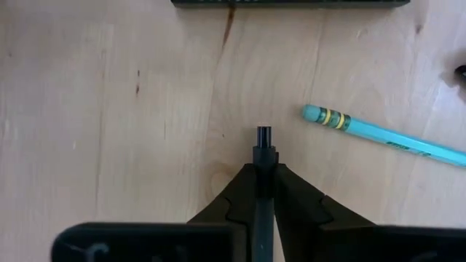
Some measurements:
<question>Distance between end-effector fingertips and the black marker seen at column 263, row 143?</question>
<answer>1.7 cm</answer>
